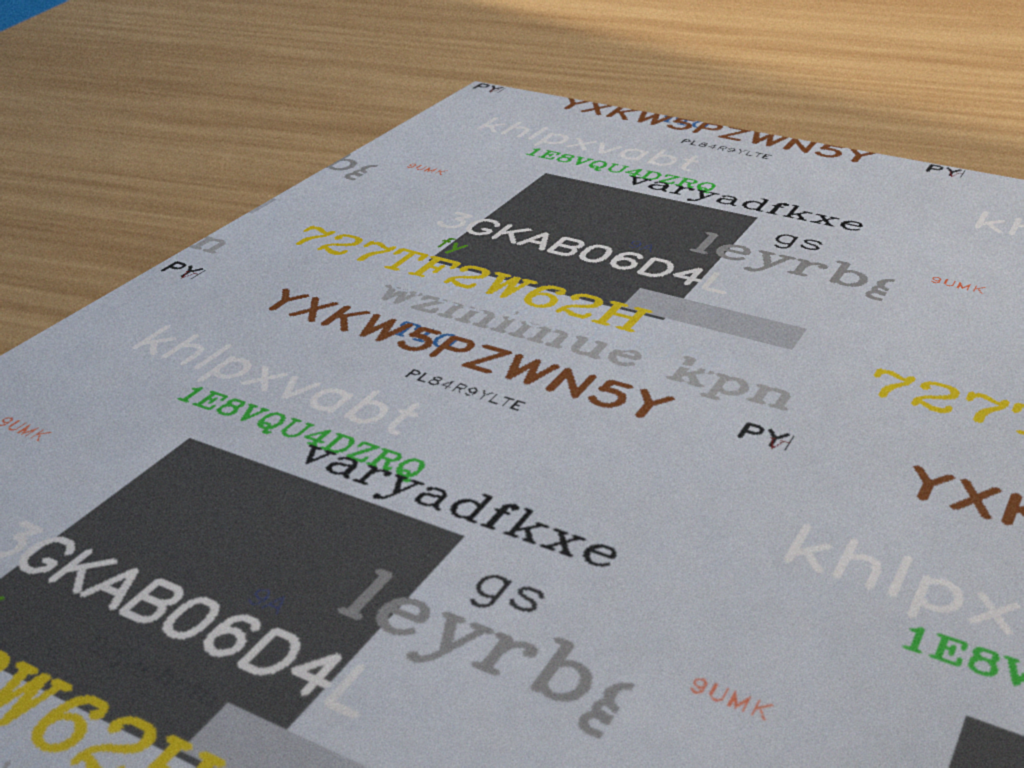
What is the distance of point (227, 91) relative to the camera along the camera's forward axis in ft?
1.213

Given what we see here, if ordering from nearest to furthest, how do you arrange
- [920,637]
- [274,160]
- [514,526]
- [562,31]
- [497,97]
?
[920,637] < [514,526] < [274,160] < [497,97] < [562,31]

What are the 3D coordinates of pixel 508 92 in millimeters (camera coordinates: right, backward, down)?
(-1, -366, -85)

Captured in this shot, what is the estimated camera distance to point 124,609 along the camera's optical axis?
0.596 ft

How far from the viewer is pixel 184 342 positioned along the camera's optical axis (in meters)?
0.246

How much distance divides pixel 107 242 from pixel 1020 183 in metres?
0.218

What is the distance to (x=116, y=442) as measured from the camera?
0.217 meters

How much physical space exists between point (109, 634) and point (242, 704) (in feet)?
0.082

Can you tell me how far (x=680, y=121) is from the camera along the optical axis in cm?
34.5

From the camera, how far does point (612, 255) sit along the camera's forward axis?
0.906 feet

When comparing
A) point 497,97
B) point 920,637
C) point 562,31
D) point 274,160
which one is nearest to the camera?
point 920,637

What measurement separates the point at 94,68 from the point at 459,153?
13.7cm

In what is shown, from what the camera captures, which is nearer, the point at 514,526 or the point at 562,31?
the point at 514,526

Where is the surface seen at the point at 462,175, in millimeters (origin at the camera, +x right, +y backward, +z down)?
(-12, -315, -52)

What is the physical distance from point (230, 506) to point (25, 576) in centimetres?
3.2

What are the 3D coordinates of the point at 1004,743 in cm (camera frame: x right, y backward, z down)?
(6.3, -15.9, 4.6)

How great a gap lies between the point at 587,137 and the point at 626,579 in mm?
177

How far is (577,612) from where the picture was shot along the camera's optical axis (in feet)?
0.592

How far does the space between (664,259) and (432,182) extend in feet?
0.225

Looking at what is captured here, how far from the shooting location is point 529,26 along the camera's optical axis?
0.421 meters

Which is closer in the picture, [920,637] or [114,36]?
[920,637]

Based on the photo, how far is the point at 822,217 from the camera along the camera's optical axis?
292 mm

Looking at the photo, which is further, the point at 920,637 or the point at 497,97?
the point at 497,97
